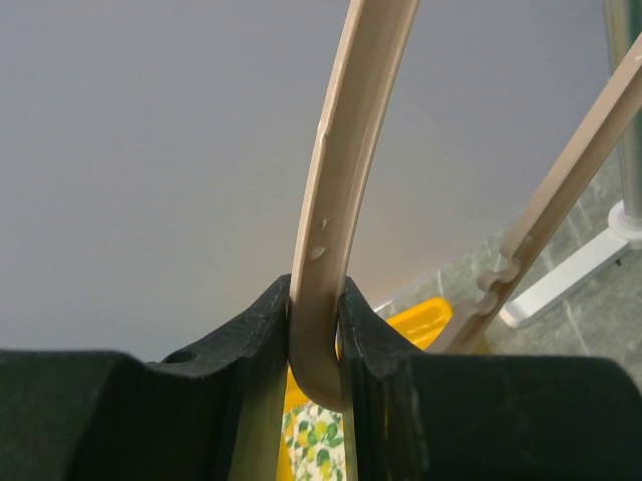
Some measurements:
Looking at the point at column 323, row 281 and the point at column 443, row 153, the camera sits closer to the point at column 323, row 281.
The point at column 324, row 88 has a depth from the camera of 36.2 cm.
Looking through the camera, the point at column 136, row 192 is about 39.6 cm away.
